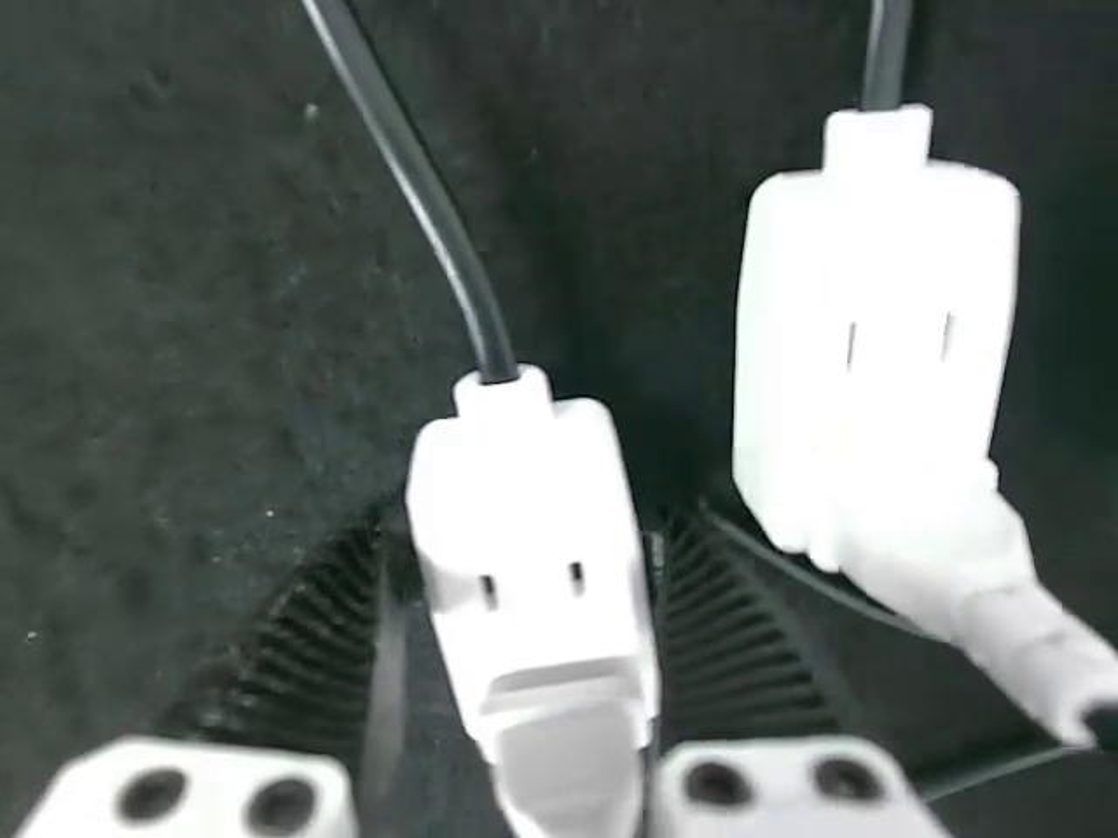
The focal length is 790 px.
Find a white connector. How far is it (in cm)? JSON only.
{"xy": [526, 533], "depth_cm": 10.4}
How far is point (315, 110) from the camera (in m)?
0.106
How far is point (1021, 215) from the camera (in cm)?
10.8
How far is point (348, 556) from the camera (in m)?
0.110
